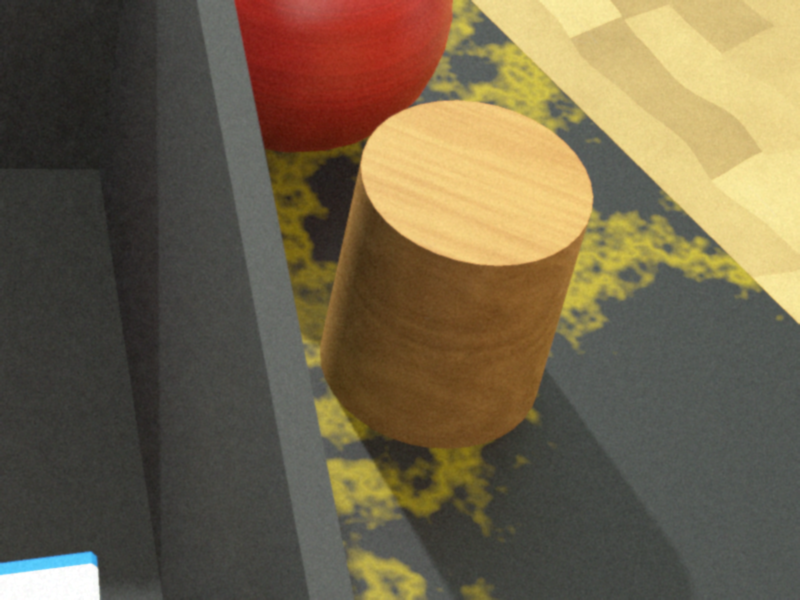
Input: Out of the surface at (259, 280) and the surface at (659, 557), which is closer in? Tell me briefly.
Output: The surface at (259, 280), by the look of it.
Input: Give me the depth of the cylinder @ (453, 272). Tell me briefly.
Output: Looks like 67.6 cm.
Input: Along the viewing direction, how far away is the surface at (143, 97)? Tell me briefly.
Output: Close to 69.0 cm.
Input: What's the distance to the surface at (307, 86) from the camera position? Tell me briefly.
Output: The camera is 73.3 cm from the surface at (307, 86).
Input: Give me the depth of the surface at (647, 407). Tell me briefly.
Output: Approximately 73.7 cm.
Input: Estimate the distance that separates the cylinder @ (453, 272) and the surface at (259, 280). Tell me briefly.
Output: Somewhere around 10.9 cm.
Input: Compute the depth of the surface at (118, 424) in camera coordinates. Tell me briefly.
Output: Somewhere near 70.1 cm.
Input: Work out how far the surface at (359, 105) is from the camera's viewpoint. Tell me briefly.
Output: It's 74.2 cm away.
